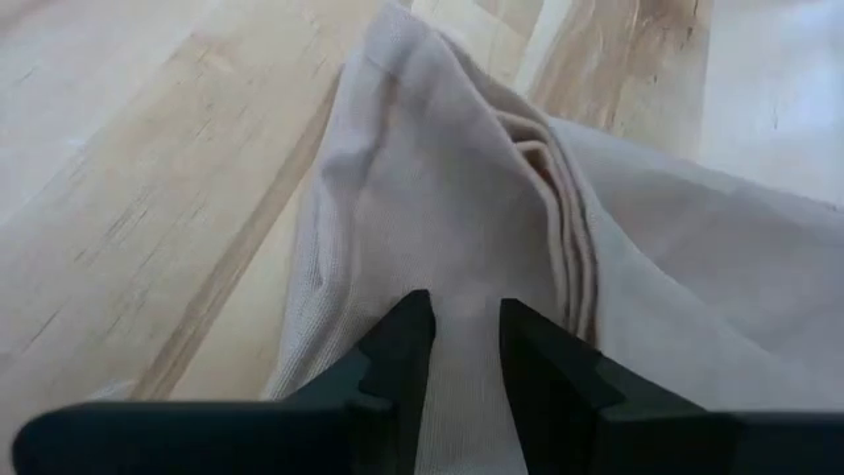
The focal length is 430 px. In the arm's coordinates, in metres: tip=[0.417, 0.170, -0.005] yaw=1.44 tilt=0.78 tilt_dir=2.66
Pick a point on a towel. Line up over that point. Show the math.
Towel: at (482, 203)
Going straight down, the gripper lands at: (464, 311)
Gap right in the image ~ 0.003 m
Gap up in the image ~ 0.028 m
Image right, in the arm's axes = (cos(yaw), sin(yaw)) = (cos(1.44), sin(1.44)) = (0.130, 0.991)
Image up, in the arm's axes = (-sin(yaw), cos(yaw)) = (-0.991, 0.130)
Move = gap right * image right + gap up * image up = 0.003 * (0.130, 0.991) + 0.028 * (-0.991, 0.130) = (-0.027, 0.007) m
New position = tip + move = (0.417, 0.170) + (-0.027, 0.007) = (0.390, 0.177) m
Length of the move = sqrt((-0.027)**2 + 0.007**2) = 0.028 m
Lined up to begin with (within 0.02 m)? 0.028 >= 0.02, so no
